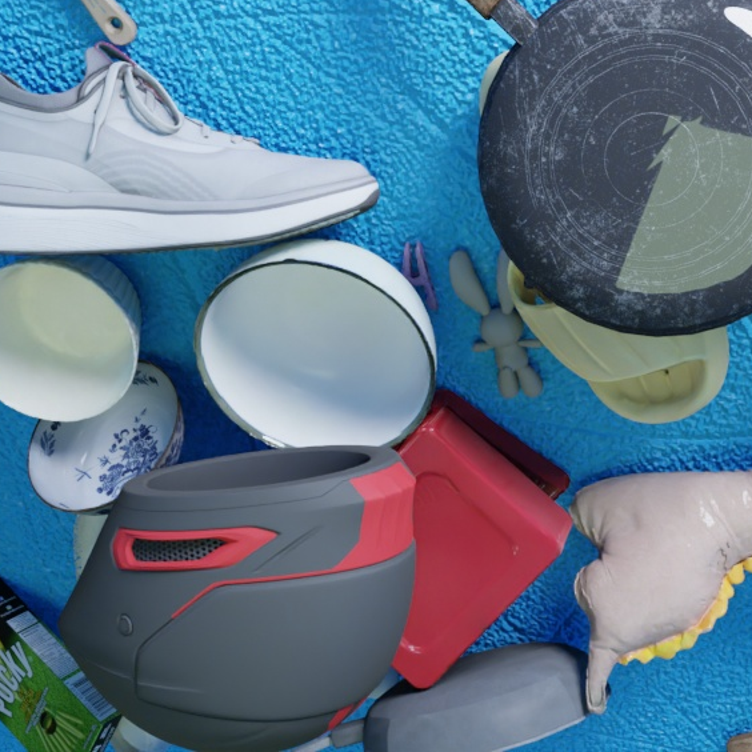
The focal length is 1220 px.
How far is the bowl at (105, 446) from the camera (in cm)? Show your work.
Opposite edges: (31, 486), (179, 400)
Physical span ≈ 11.6 cm
Apparent span = √((179 - 31)² + (486 - 400)²) = 171 px
Distance from the camera = focal length × physical span / apparent span = 1220 × 11.6 / 171 = 82.8 cm
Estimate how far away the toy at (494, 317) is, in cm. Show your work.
Opposite edges: (464, 249), (520, 394)
Physical span ≈ 10.1 cm
Apparent span = √((520 - 464)² + (394 - 249)²) = 155 px
Distance from the camera = focal length × physical span / apparent span = 1220 × 10.1 / 155 = 79.5 cm
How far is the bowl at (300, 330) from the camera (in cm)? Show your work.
Opposite edges: (194, 343), (435, 343)
Physical span ≈ 15.4 cm
Apparent span = 435 - 194 = 241 px
Distance from the camera = focal length × physical span / apparent span = 1220 × 15.4 / 241 = 78.0 cm
